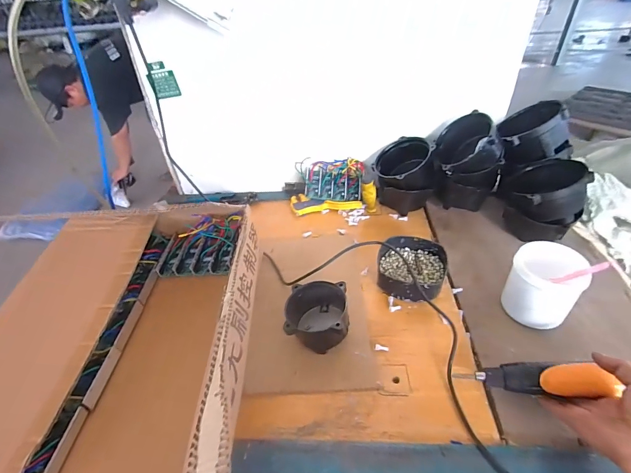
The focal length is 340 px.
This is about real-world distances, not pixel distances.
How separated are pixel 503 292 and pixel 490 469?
274 millimetres

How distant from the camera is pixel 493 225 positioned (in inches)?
29.16

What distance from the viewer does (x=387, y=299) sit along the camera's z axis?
59.3 centimetres

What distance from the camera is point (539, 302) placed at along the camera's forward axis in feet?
1.62

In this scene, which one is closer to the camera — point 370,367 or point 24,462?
point 24,462

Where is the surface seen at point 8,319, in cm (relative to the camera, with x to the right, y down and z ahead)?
(-44.4, 12.0, 48.6)

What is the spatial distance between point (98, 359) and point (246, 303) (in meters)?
0.21

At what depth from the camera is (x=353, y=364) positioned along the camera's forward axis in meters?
0.51

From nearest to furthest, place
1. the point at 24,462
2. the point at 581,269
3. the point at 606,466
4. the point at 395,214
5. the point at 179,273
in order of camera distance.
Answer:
the point at 24,462 < the point at 606,466 < the point at 581,269 < the point at 179,273 < the point at 395,214

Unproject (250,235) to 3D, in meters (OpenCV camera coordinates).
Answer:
(-0.115, -0.001, 0.597)

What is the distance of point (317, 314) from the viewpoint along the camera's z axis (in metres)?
0.57

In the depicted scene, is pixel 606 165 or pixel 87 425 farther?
pixel 606 165

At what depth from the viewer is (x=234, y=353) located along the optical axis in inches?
17.36

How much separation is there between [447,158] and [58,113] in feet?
7.41

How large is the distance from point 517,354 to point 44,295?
28.94 inches

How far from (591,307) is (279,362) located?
1.739ft

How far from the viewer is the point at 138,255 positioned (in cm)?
55.3

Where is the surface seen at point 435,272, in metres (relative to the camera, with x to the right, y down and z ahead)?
(0.212, 0.063, 0.594)

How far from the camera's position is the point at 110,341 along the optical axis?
19.51 inches

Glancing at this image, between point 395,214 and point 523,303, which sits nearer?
point 523,303

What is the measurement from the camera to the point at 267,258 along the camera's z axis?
0.69m

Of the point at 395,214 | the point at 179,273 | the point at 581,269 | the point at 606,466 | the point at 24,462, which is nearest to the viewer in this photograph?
the point at 24,462

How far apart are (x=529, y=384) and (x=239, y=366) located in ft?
1.25
